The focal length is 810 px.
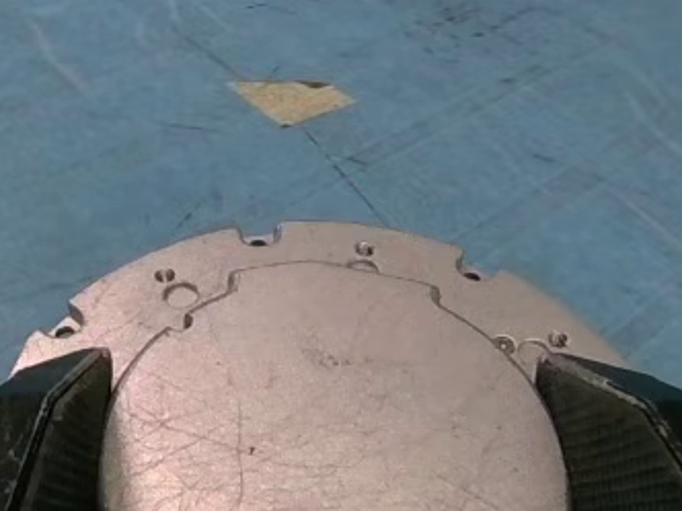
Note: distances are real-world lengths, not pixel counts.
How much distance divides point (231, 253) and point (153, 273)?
0.49 inches

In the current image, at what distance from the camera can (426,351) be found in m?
0.105

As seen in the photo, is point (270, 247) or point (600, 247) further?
point (600, 247)

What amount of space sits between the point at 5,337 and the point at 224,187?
0.067 meters

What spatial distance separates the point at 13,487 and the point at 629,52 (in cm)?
24.4

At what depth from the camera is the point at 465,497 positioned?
90mm

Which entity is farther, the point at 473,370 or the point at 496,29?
the point at 496,29

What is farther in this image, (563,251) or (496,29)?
(496,29)

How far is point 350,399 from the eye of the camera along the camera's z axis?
0.322ft

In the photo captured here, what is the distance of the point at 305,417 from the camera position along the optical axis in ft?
0.312

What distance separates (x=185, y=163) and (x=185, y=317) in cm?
10.5

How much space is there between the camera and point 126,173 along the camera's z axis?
0.660ft

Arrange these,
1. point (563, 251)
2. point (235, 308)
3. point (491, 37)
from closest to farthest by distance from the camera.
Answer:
point (235, 308), point (563, 251), point (491, 37)

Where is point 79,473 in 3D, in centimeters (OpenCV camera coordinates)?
(-2.8, 2.4, 8.3)

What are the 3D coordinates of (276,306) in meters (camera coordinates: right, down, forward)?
(-0.009, 0.007, 0.109)

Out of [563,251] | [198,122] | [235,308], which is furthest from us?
[198,122]

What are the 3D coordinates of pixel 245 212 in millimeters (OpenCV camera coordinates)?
(-23, -10, 195)

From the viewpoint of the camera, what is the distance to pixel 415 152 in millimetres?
218

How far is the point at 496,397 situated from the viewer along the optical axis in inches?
3.97

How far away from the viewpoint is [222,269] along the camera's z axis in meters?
0.121

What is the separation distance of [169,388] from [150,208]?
10.2 centimetres

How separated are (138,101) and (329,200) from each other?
6.5cm

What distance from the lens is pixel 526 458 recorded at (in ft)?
0.311
